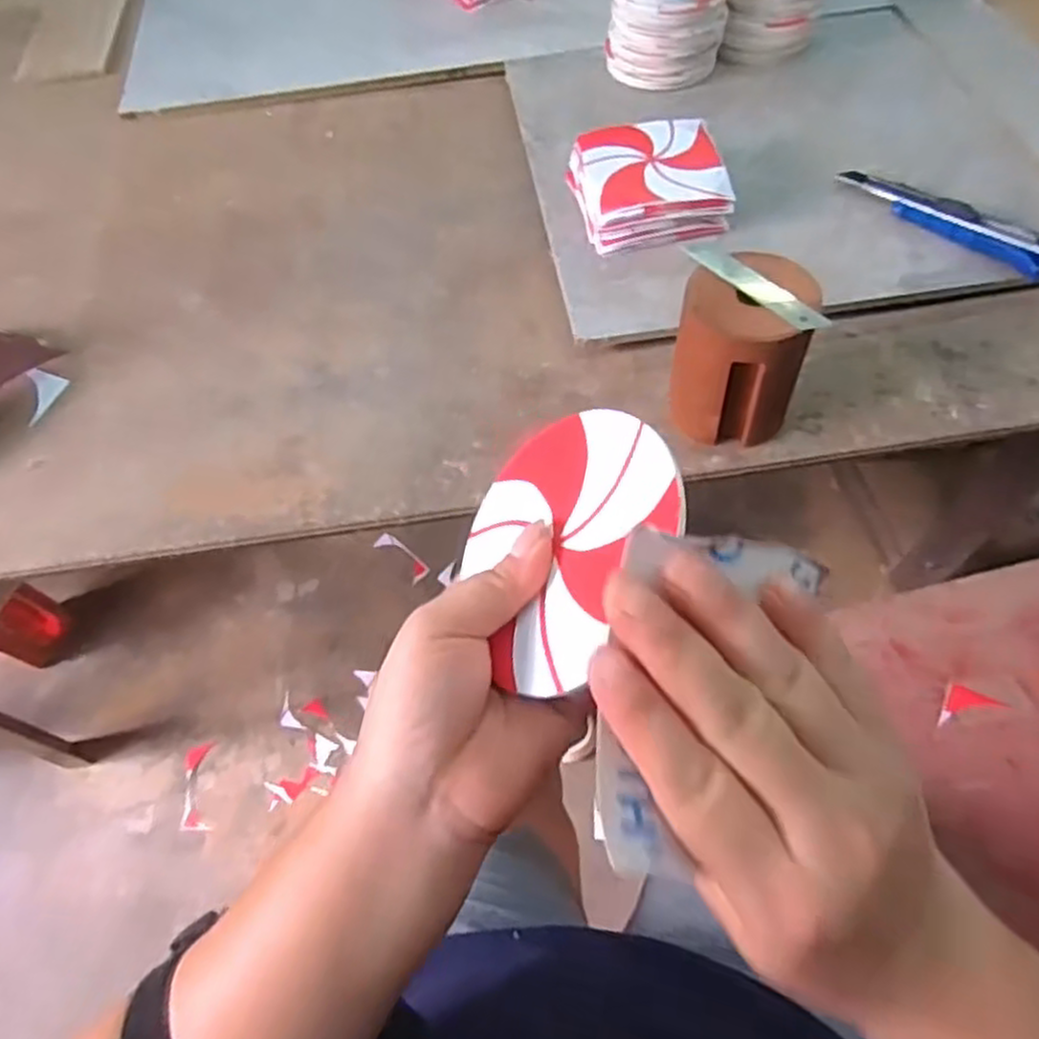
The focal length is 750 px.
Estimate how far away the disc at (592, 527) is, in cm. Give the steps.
Edge pixels: (654, 430), (492, 681)
True span ≈ 10.5 cm
Apparent span = sqrt((654 - 492)^2 + (681 - 430)^2) = 299 px
Depth = focal length * true span / apparent span = 750 * 10.5 / 299 = 26.3 cm
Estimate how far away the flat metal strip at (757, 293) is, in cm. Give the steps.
Edge pixels: (690, 246), (820, 329)
True span ≈ 9.1 cm
Apparent span = sqrt((820 - 690)^2 + (329 - 246)^2) = 154 px
Depth = focal length * true span / apparent span = 750 * 9.1 / 154 = 44.3 cm
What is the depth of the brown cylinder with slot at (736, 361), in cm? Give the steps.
Edge pixels: (745, 251), (745, 447)
True span ≈ 12.4 cm
Apparent span = 447 - 251 = 196 px
Depth = focal length * true span / apparent span = 750 * 12.4 / 196 = 47.4 cm
